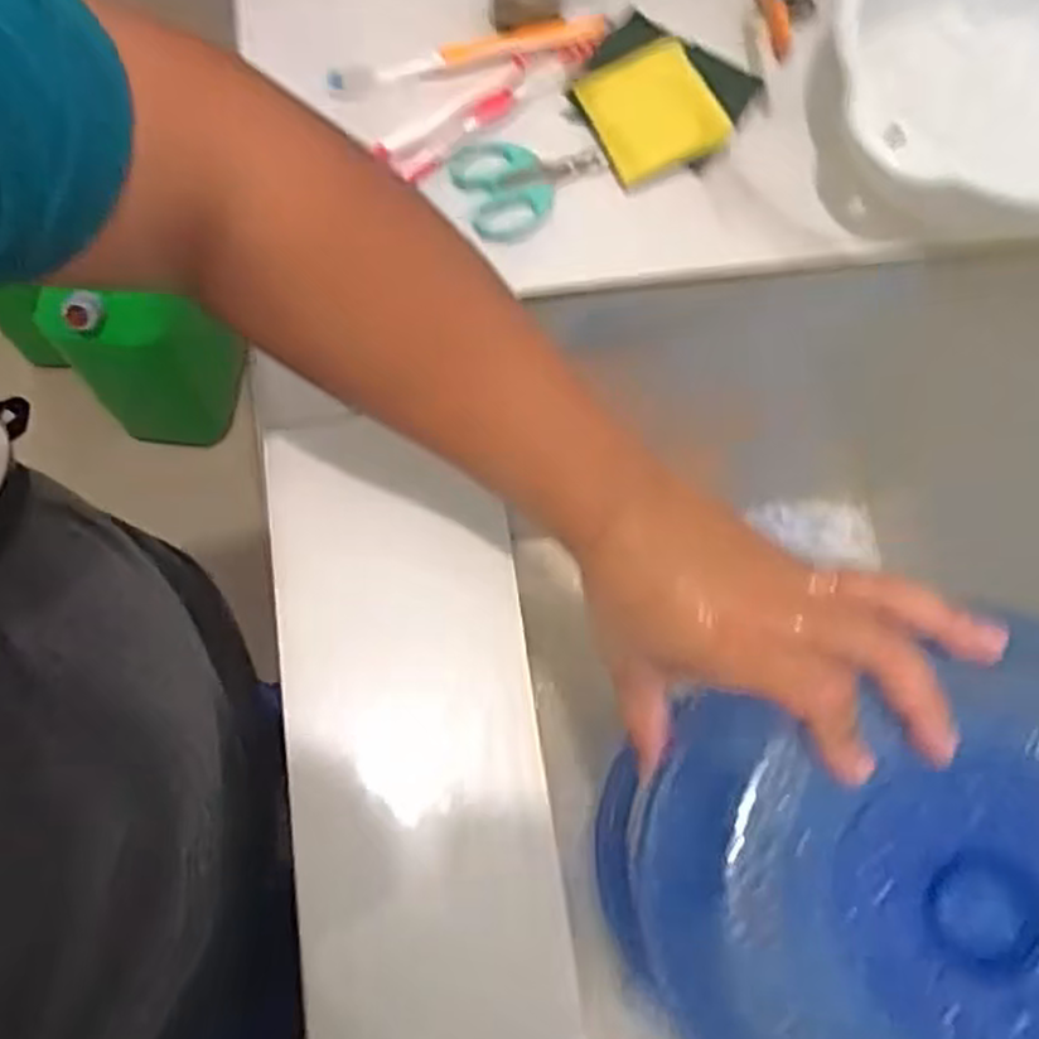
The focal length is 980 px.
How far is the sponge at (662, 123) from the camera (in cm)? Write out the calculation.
Endpoints: (624, 57), (684, 168)
Physical span ≈ 7.7 cm
Span in the image = sqrt((684 - 624)^2 + (168 - 57)^2) = 126 px
Depth = focal length * physical span / span in the image = 980 * 7.7 / 126 = 59.9 cm
